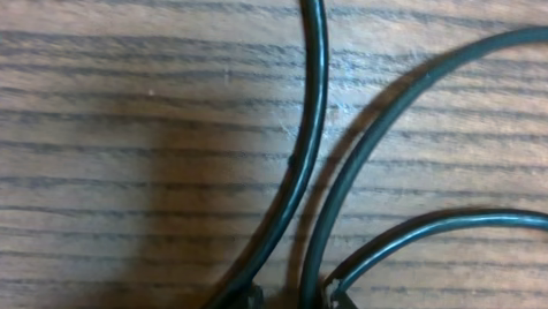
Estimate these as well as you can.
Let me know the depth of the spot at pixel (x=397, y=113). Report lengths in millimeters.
about 98 mm
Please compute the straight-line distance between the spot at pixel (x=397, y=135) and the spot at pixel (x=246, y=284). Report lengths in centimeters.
about 5.6 cm
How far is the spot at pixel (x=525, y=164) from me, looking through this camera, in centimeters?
about 10.4 cm
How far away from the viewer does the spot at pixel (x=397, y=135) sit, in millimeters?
about 100 mm
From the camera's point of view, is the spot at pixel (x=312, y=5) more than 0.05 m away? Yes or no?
yes
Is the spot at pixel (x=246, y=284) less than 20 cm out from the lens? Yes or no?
yes
